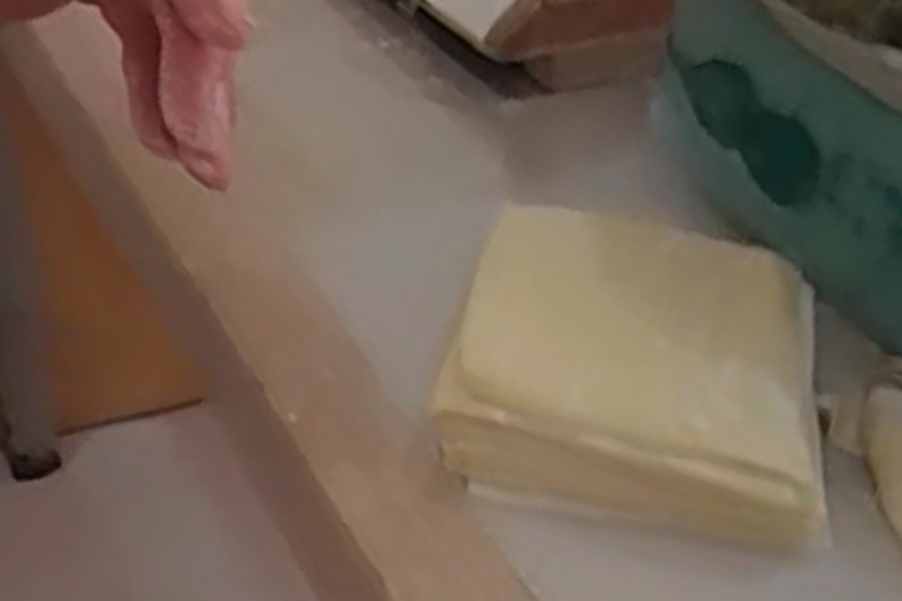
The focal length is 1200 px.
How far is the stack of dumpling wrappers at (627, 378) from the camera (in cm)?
33.7
